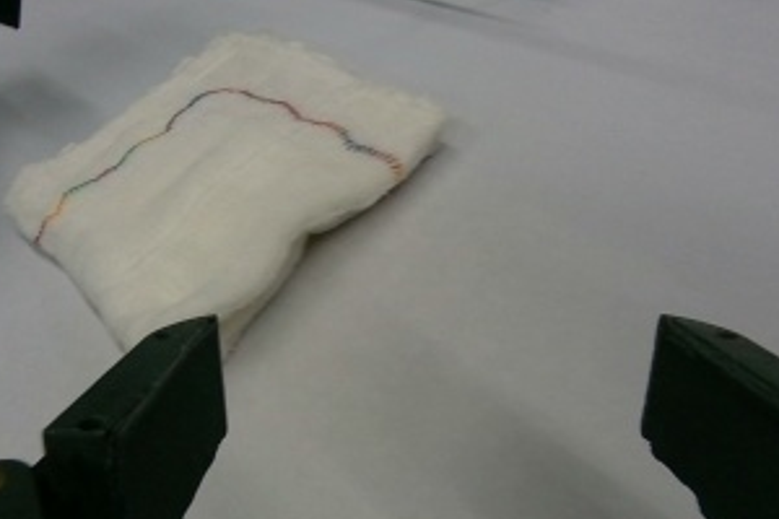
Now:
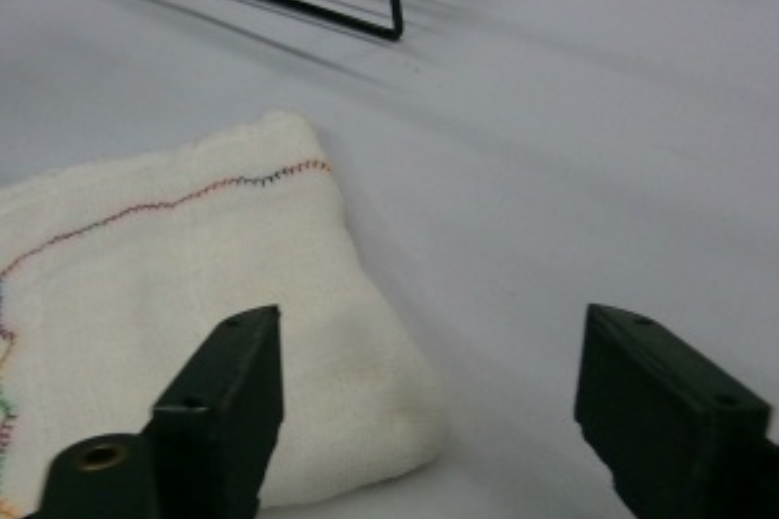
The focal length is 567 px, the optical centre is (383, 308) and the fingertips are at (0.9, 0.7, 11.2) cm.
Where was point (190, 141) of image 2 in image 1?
[364, 81]
